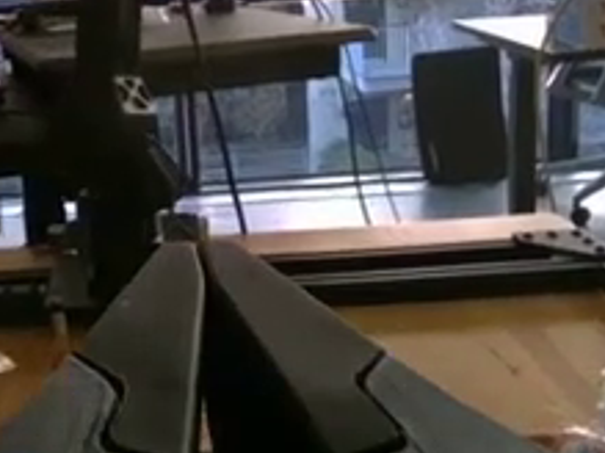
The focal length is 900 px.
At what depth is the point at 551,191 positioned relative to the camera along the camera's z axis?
3.561 m

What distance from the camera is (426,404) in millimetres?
70

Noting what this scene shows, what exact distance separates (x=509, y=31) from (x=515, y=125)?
1.049 ft

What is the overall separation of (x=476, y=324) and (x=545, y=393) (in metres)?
0.102

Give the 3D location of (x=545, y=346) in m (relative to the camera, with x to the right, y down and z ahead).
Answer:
(0.159, 0.079, 0.661)

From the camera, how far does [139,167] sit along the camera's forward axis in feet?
2.166

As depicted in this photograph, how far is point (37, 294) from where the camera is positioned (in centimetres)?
68.8

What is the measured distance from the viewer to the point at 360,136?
12.250ft

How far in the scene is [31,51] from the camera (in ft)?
3.938

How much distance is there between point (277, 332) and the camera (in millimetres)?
80

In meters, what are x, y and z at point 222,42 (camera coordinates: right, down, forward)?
(-0.110, -0.251, 1.202)

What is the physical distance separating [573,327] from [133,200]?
328mm

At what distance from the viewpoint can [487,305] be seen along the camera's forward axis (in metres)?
0.725

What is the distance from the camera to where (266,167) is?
3660 millimetres

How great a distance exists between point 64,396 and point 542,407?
545 mm

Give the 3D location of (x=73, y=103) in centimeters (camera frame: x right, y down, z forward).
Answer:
(-17.2, -9.1, 64.6)
